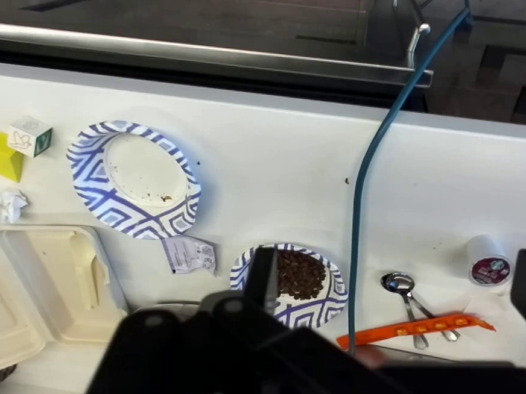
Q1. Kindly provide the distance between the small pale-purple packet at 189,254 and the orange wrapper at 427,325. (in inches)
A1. 13.1in

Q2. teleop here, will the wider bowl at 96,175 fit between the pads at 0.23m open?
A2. yes

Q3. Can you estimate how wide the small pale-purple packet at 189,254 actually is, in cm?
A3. 7.0cm

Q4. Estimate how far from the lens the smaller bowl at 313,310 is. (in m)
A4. 0.592m

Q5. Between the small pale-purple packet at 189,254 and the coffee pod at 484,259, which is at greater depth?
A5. the small pale-purple packet

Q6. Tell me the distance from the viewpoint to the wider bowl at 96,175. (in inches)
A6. 20.4in

